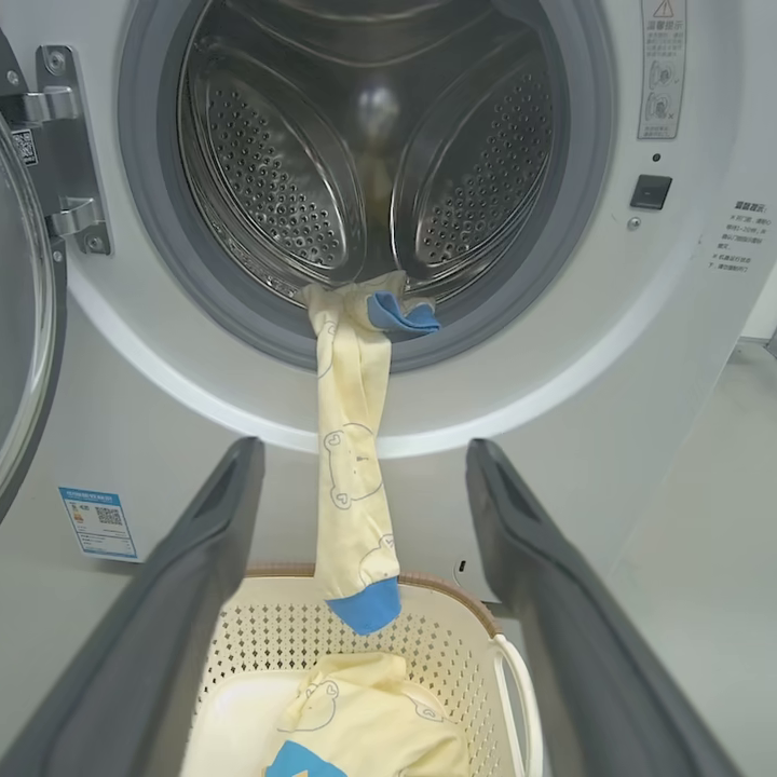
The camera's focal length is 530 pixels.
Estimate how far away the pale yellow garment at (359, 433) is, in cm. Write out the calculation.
Real span ≈ 24.9 cm
Endpoints: (353, 285), (367, 585)
Apparent span = √((367 − 353)² + (585 − 285)²) = 300 px
Depth = focal length × real span / apparent span = 530 × 24.9 / 300 = 44.0 cm
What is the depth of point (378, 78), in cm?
35.1
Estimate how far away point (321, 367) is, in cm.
42.2
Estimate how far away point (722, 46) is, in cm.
28.9
